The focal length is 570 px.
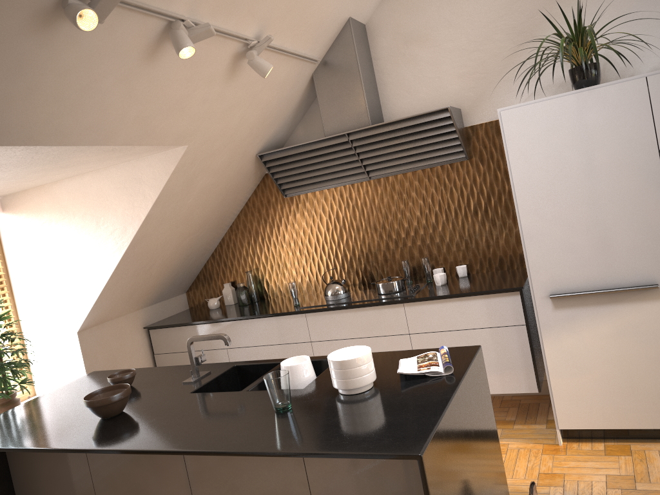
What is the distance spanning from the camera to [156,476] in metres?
2.57

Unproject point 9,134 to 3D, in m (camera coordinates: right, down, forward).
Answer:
(-1.37, -0.38, 2.45)

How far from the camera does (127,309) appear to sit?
4.63m

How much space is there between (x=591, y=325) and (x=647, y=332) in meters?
0.28

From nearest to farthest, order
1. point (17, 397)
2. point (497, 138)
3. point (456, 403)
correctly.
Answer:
point (456, 403), point (497, 138), point (17, 397)

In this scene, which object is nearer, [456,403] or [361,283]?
[456,403]

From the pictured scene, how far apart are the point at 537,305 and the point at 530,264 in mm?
241

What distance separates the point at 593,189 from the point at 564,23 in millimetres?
1318

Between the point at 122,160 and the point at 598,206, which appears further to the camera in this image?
the point at 122,160

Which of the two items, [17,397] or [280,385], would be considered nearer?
[280,385]

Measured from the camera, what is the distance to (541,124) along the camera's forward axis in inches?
125

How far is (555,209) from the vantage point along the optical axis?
320 centimetres

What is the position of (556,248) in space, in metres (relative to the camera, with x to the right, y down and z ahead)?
(1.28, 0.14, 3.22)

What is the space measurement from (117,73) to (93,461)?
1855mm

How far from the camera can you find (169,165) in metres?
3.68

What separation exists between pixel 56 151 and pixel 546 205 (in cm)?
263

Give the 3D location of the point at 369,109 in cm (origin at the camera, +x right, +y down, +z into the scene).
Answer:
(28, -81, 411)

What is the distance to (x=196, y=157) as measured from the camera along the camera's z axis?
3781mm

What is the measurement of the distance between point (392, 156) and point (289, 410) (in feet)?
7.88

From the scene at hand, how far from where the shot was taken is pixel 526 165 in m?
3.23

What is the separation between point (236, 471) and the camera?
238 cm

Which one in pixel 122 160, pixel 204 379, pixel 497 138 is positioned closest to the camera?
pixel 204 379

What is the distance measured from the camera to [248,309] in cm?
467
